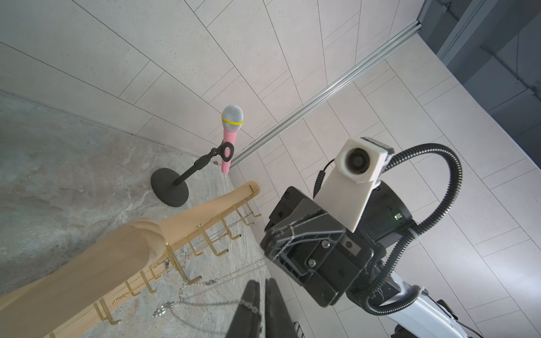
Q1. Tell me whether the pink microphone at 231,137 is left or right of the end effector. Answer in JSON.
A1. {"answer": "left"}

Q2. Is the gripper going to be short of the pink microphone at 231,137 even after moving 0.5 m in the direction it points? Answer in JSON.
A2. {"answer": false}

